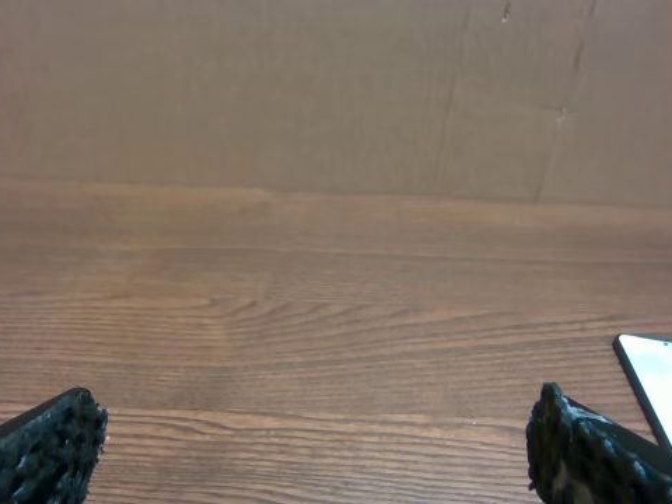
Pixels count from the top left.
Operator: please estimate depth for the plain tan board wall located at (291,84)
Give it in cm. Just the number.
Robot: 55.8
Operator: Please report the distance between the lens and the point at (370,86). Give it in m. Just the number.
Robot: 0.562
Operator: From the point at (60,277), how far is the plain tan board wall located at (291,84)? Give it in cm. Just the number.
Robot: 33.8
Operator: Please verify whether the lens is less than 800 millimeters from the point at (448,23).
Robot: yes
